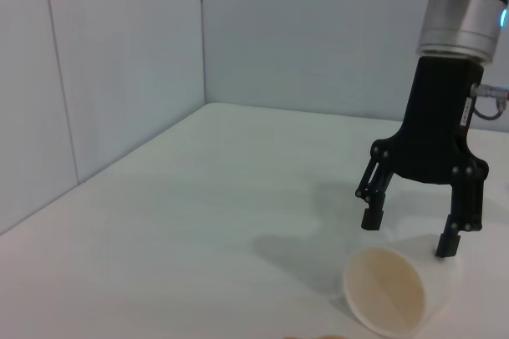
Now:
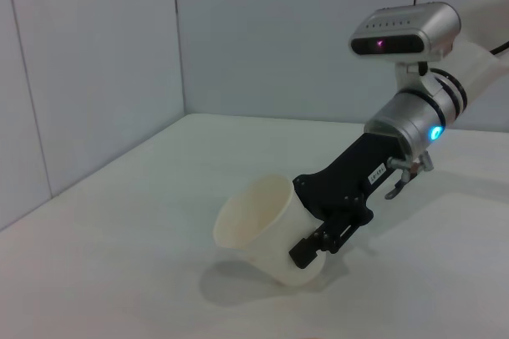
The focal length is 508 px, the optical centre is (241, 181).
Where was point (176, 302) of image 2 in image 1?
[204, 294]
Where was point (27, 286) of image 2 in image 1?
[60, 271]
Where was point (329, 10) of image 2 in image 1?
[356, 5]
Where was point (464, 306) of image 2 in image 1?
[483, 310]
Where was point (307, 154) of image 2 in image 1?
[327, 149]
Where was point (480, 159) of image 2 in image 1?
[500, 162]
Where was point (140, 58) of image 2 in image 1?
[166, 46]
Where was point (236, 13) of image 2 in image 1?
[262, 4]
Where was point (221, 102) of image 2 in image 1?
[242, 92]
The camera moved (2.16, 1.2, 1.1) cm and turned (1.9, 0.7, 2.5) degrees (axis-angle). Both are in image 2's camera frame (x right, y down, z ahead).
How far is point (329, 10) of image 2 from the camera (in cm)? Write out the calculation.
Match in image 1: (356, 5)
Lens distortion: small
Without the rotation = (356, 5) rotated by (-1.9, -0.7, -2.5) degrees = (341, 19)
Shift in x = 341 - 329 = 12 px
Pixels from centre = 341 - 241 = 100 px
Depth = (focal length * move right - pixels from centre * move ahead) / shift = (508 * 2.16 - 100 * 1.1) / 12 = (1097.28 - 110) / 12 = 987.28 / 12 = 82.3 cm
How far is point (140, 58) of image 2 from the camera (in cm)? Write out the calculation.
Match in image 1: (166, 46)
Lens distortion: small
Without the rotation = (166, 46) rotated by (-1.9, -0.7, -2.5) degrees = (155, 67)
Shift in x = 155 - 140 = 15 px
Pixels from centre = 155 - 241 = -86 px
Depth = (focal length * move right - pixels from centre * move ahead) / shift = (508 * 2.16 - (-86) * 1.1) / 15 = (1097.28 - (-94.6)) / 15 = 1191.88 / 15 = 79.5 cm
